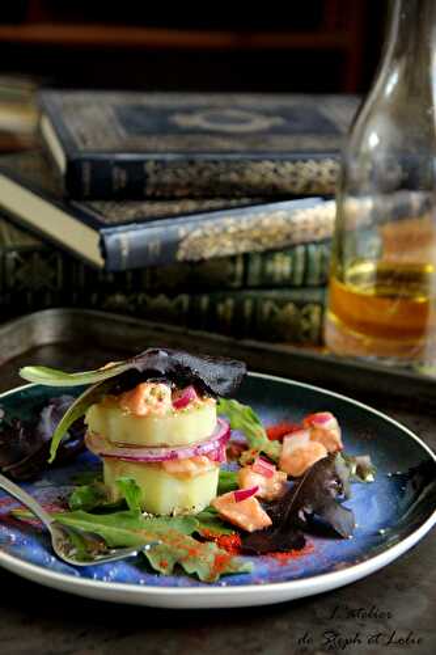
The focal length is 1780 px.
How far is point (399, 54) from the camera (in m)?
1.012
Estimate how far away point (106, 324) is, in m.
0.998
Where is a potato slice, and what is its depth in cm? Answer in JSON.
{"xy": [152, 425], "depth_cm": 74.7}
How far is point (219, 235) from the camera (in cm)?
107.9
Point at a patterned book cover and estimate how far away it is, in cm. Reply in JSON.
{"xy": [194, 143], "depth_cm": 115.5}
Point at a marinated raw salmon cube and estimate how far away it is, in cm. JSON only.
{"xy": [242, 512], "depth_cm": 74.7}
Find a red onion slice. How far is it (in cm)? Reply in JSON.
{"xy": [164, 453], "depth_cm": 75.1}
